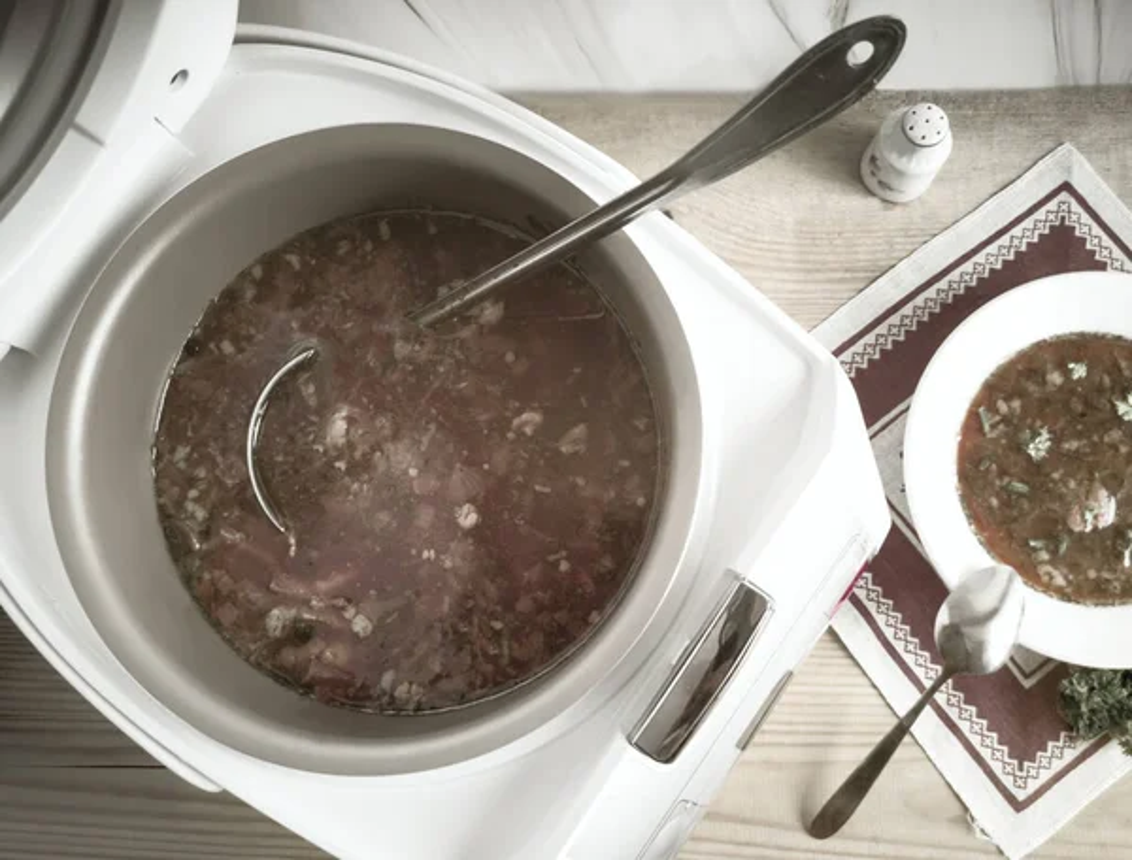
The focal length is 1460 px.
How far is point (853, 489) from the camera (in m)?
0.532
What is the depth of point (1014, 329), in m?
0.657
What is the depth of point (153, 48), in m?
0.497
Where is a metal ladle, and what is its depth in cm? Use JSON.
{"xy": [687, 174], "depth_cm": 52.5}
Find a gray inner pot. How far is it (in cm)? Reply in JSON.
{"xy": [133, 396], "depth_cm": 54.1}
